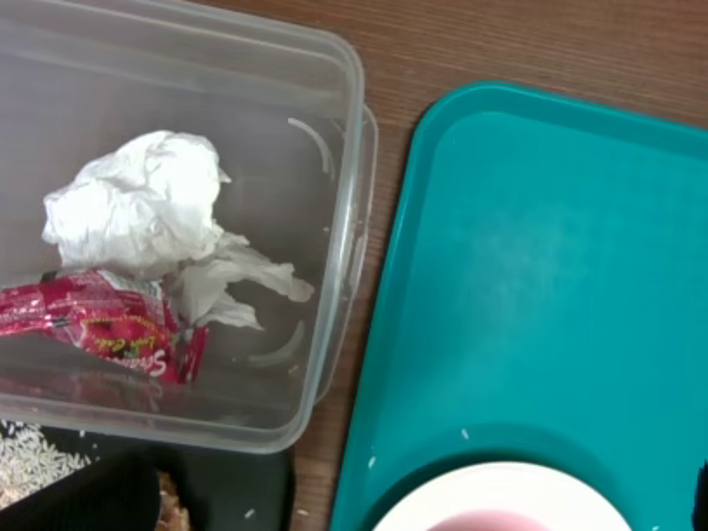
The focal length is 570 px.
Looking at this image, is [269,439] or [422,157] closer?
[269,439]

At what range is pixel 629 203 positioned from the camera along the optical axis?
13.26 inches

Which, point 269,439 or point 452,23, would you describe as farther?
point 452,23

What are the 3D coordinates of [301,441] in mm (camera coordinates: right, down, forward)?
(-32, 109, 352)

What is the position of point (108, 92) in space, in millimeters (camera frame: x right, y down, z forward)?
(-142, -101, 354)

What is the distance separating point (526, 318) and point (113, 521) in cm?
29.2

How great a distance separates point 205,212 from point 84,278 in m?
0.069

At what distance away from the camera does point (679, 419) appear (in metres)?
0.335

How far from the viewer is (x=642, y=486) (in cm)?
33.7

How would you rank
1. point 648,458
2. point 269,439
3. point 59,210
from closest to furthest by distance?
point 269,439 → point 59,210 → point 648,458

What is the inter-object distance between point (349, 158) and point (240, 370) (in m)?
0.163

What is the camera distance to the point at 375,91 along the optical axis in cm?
34.8

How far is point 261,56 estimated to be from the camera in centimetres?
28.5

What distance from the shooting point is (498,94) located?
0.332m

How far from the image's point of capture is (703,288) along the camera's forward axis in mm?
334

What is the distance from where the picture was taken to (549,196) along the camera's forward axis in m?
0.340

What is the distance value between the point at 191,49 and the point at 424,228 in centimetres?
16.2

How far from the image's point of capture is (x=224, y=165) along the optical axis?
350 mm

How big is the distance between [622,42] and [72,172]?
1.130 feet

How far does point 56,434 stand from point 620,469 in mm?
347

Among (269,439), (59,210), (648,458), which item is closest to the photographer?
(269,439)

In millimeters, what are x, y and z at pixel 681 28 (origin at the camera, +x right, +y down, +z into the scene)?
(208, -151, 336)

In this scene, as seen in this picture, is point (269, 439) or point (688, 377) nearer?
point (269, 439)
